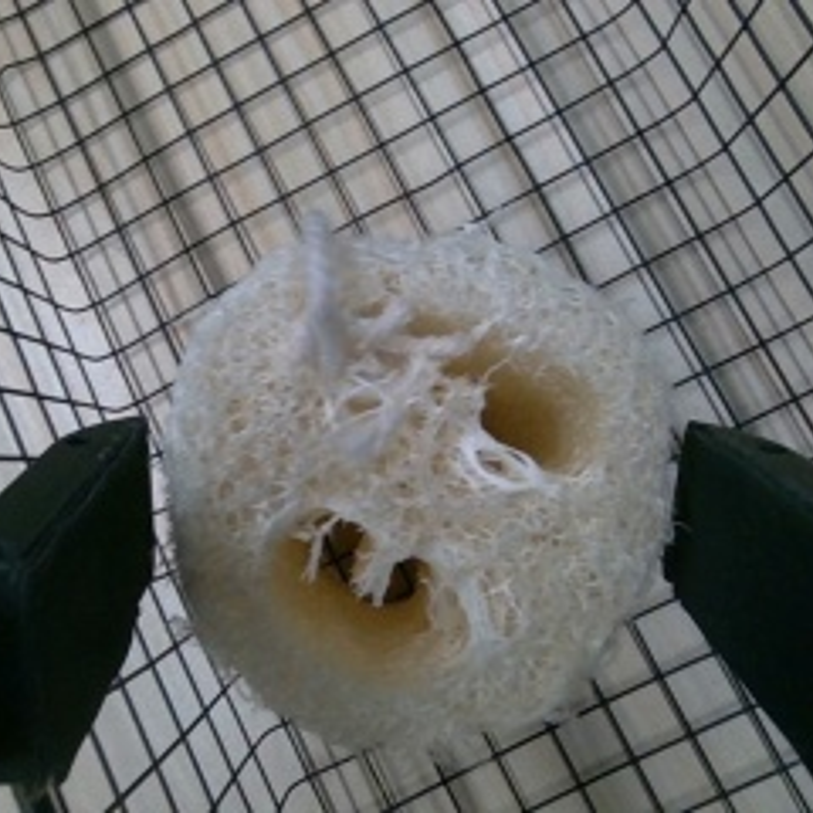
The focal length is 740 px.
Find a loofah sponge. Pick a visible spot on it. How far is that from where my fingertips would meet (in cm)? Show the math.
Where the fingertips would meet: pixel (395, 462), depth ≈ 11.2 cm
Loofah sponge: pixel (414, 431), depth ≈ 8.2 cm
Ahead = object depth - fingertip depth = 8.2 - 11.2 = -3.0 cm
Right of the fingertips ≈ 0.0 cm
Down from the fingertips ≈ -0.6 cm
Distance = √(ahead² + right² + down²) = √((-3.0)² + 0.0² + (-0.6)²) = 3.1 cm
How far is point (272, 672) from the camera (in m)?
0.09
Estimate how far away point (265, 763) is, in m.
0.16
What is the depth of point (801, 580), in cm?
7.0
